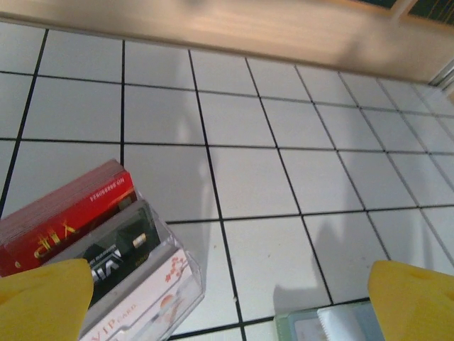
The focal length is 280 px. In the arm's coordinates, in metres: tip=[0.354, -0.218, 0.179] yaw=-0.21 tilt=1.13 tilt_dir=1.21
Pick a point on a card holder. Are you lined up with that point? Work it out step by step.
Card holder: at (333, 323)
Where the gripper would land if lowered straight down: (165, 335)
Gap right in the image ≈ 0.156 m
Gap up in the image ≈ 0.016 m
Image right, in the arm's axes = (cos(yaw), sin(yaw)) = (cos(-0.21), sin(-0.21)) = (0.978, -0.208)
Image up, in the arm's axes = (-sin(yaw), cos(yaw)) = (0.208, 0.978)
Move = gap right × image right + gap up × image up = 0.156 × (0.978, -0.208) + 0.016 × (0.208, 0.978) = (0.156, -0.017) m
Target = tip + move = (0.354, -0.218) + (0.156, -0.017) = (0.510, -0.235) m
Length of the move = √(0.156² + (-0.017)²) = 0.157 m
Lined up (within 0.02 m)? 0.157 ≥ 0.02, so no
